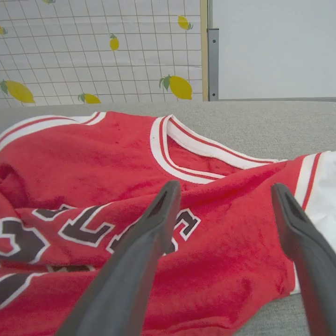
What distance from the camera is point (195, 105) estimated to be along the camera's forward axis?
372 mm

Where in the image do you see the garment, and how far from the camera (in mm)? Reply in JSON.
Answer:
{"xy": [104, 163], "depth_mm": 218}

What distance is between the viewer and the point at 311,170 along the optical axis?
172 millimetres

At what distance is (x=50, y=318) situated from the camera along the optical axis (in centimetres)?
14.5

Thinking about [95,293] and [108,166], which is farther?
[108,166]

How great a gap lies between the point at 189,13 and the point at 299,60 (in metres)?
0.51

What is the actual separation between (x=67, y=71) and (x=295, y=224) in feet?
3.14

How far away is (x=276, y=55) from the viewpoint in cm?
88.2

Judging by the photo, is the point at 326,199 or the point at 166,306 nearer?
the point at 166,306

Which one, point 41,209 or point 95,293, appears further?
point 41,209

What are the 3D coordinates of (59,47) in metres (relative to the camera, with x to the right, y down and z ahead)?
(-0.347, -0.394, 0.827)

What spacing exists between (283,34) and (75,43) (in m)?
0.76

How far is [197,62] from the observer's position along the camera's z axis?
79.7 centimetres

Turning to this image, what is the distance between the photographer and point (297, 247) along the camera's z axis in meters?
0.07

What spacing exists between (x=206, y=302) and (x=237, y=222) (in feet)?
0.17

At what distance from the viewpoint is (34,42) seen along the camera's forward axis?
0.83m

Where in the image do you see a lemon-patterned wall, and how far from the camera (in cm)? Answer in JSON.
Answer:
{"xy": [59, 56], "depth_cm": 84.5}

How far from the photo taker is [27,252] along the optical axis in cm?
16.1

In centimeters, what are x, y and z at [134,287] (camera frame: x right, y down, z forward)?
(-0.9, 3.2, 6.4)
